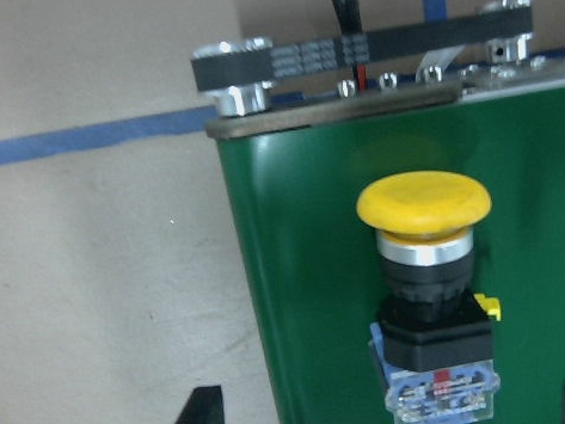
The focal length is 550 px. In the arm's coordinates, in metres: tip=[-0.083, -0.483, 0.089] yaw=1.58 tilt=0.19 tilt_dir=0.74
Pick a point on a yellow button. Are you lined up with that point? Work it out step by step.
Yellow button: pixel (419, 203)
Going straight down, the gripper lands at: (373, 353)
Error right in the picture ≈ 0.012 m
Error up in the picture ≈ 0.054 m
Picture right, in the arm's axes = (cos(yaw), sin(yaw)) = (cos(1.58), sin(1.58)) = (-0.009, 1.000)
Picture up, in the arm's axes = (-sin(yaw), cos(yaw)) = (-1.000, -0.009)
Move = error right * picture right + error up * picture up = 0.012 * (-0.009, 1.000) + 0.054 * (-1.000, -0.009) = (-0.054, 0.012) m
New position = tip + move = (-0.083, -0.483) + (-0.054, 0.012) = (-0.137, -0.471) m
Distance to move = sqrt((-0.054)^2 + 0.012^2) = 0.055 m
Lined up (within 0.02 m)? 0.055 >= 0.02, so no
